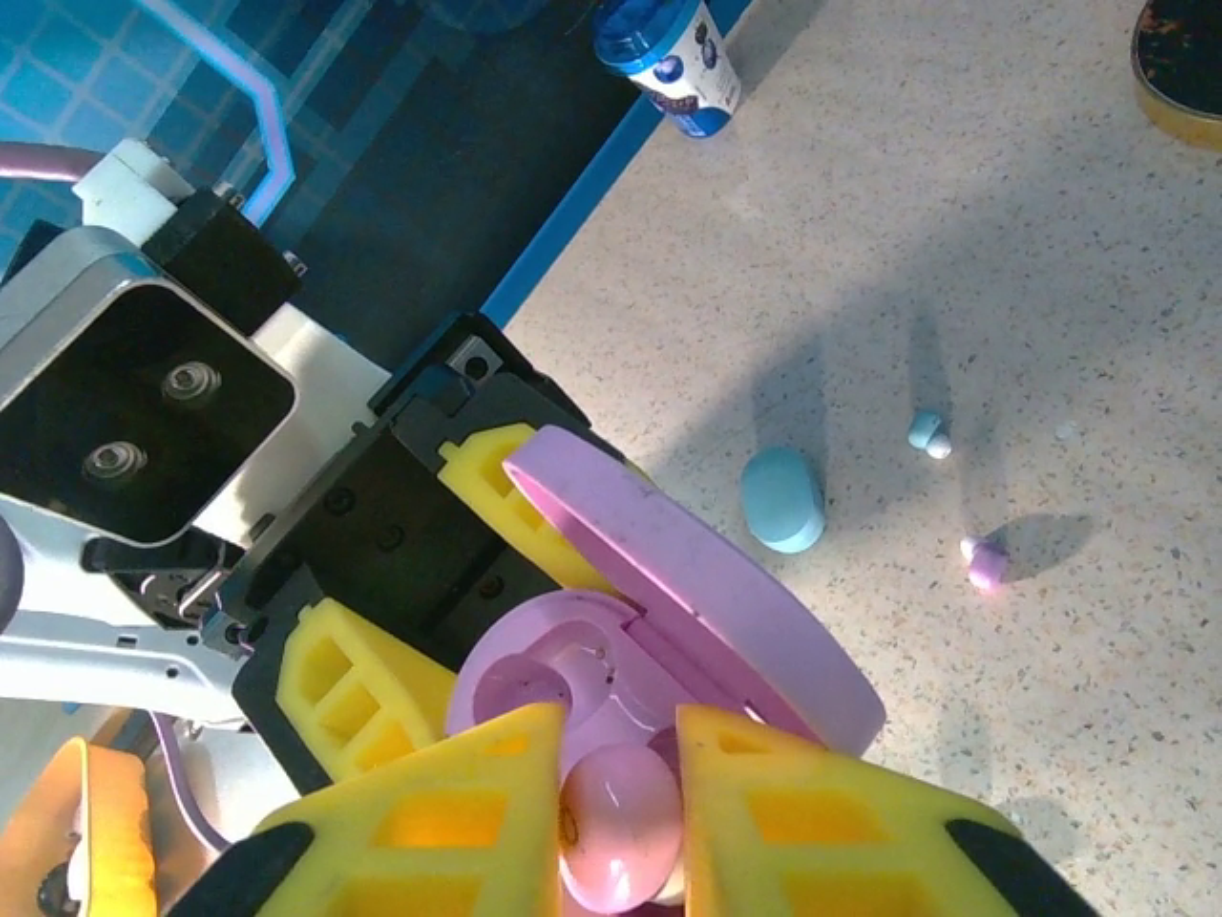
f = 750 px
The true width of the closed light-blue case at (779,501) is 44 mm.
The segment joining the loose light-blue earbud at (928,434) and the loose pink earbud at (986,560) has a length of 74 mm.
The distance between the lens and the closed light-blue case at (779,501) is 403 mm.
